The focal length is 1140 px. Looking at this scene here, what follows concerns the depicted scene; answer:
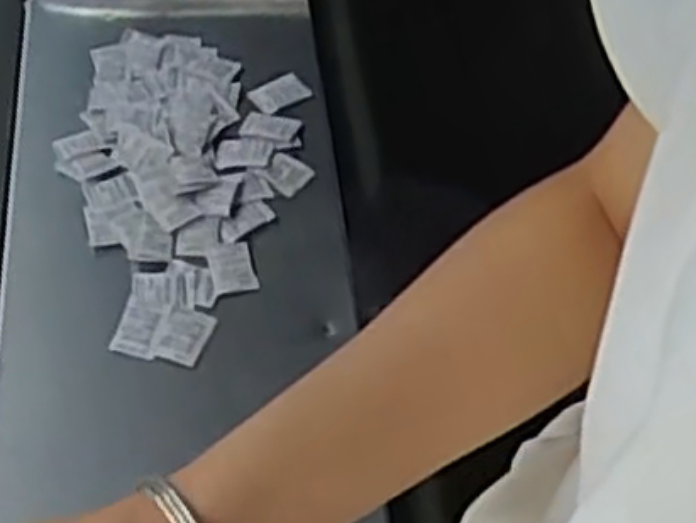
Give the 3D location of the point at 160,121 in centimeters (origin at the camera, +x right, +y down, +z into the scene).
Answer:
(-14.1, -10.5, 84.6)

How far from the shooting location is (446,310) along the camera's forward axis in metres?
0.384

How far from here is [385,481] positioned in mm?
380

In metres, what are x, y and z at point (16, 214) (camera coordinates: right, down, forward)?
(-0.234, -0.033, 0.794)

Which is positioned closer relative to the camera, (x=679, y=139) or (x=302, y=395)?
(x=679, y=139)

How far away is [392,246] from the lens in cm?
145.8

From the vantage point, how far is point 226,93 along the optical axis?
0.866 m

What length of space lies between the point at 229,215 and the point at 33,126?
17.6 centimetres

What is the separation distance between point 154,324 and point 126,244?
7.0 centimetres

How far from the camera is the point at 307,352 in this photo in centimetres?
73.3

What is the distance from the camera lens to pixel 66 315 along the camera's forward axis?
29.09 inches

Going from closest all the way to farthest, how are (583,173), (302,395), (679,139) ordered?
(679,139) < (302,395) < (583,173)

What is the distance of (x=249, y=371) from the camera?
725 mm

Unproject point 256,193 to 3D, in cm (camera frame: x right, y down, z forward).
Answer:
(-6.6, -4.9, 81.1)

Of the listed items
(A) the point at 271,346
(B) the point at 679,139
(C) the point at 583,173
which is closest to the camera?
(B) the point at 679,139

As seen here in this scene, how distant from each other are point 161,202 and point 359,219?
65.1 centimetres

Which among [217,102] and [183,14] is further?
[183,14]

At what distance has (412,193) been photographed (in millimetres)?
1498

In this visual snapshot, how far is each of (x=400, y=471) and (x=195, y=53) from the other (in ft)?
1.902

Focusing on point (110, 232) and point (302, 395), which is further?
point (110, 232)

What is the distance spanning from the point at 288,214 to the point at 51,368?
0.654ft

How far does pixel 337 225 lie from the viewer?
0.801 metres

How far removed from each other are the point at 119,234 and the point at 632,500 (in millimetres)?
563
